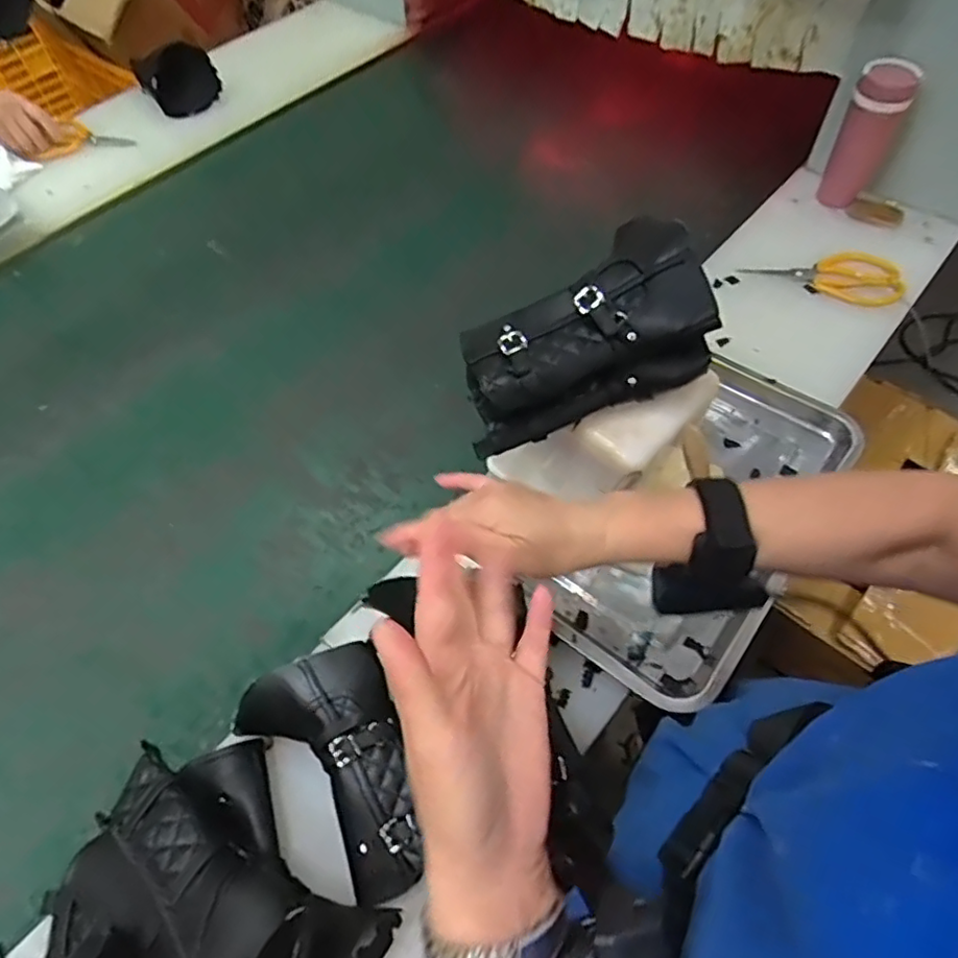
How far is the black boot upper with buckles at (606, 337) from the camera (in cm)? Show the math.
Endpoints: (466, 377), (709, 283)
Real span ≈ 19.6 cm
Span in the image = sqrt((709 - 466)^2 + (377 - 283)^2) = 261 px
Focal length ≈ 630 px
Depth = focal length * real span / span in the image = 630 * 19.6 / 261 = 47.3 cm
